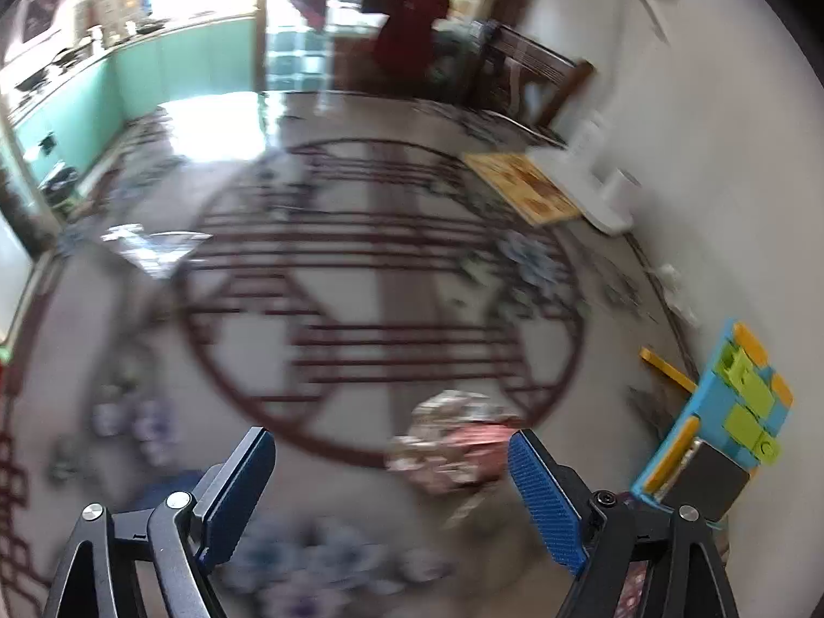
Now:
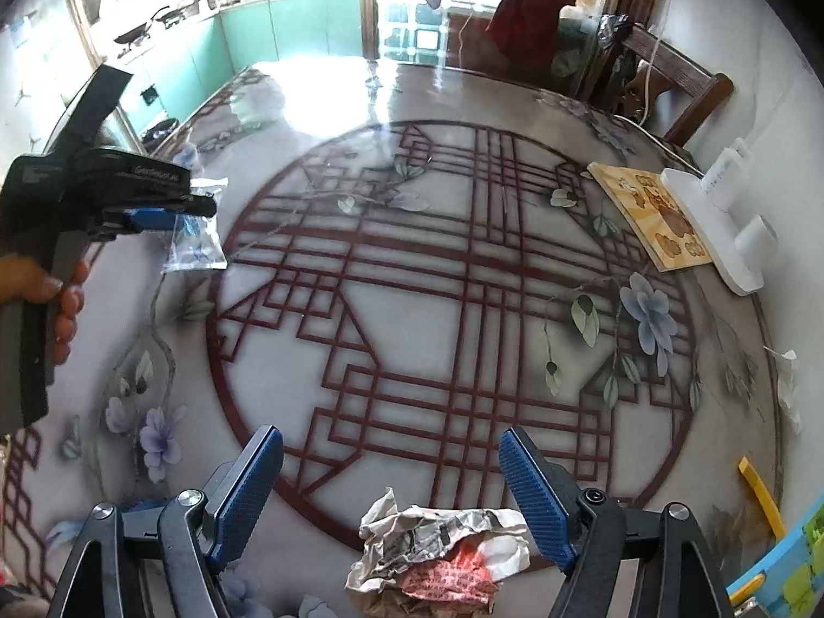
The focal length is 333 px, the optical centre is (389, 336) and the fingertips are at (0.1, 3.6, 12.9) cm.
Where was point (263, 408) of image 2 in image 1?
[247, 372]
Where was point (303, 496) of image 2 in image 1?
[297, 430]
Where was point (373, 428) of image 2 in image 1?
[338, 366]
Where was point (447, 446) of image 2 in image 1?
[396, 367]
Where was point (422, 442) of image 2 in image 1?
[377, 368]
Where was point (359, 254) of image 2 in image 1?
[296, 248]
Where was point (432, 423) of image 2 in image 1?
[381, 354]
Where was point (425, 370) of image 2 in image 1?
[366, 319]
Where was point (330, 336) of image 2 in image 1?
[288, 309]
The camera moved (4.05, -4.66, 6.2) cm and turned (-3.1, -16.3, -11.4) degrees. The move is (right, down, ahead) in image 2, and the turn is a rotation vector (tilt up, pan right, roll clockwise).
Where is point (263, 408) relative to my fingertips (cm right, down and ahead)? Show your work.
Same point in image 1: (247, 372)
Lens distortion: small
Without the rotation = (247, 372) rotated by (3.1, 16.3, 11.4) degrees = (347, 334)
Shift in x = 347 - 263 = 84 px
Pixels from centre = 347 - 389 = -42 px
Depth = (focal length * move right - pixels from centre * move ahead) / shift = (333 * 4.05 - (-42) * 6.2) / 84 = (1348.65 - (-260.4)) / 84 = 1609.05 / 84 = 19.2 cm
Right of the camera: about -7.8 cm
Down from the camera: about 4.5 cm
From the fingertips = (right, down, depth) - fingertips = (-7.8, 4.5, 19.2) - (0.1, 3.6, 12.9) = (-7.9, 0.9, 6.3) cm
Between the fingers? no
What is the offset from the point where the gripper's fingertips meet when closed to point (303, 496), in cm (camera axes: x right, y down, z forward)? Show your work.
Same point in image 1: (297, 430)
Lens distortion: too large to triangulate
Estimated depth: about 17.5 cm
Right of the camera: about -5.0 cm
Down from the camera: about 9.4 cm
From the fingertips = (right, down, depth) - fingertips = (-5.0, 9.4, 17.5) - (0.1, 3.6, 12.9) = (-5.1, 5.8, 4.6) cm
Between the fingers? no
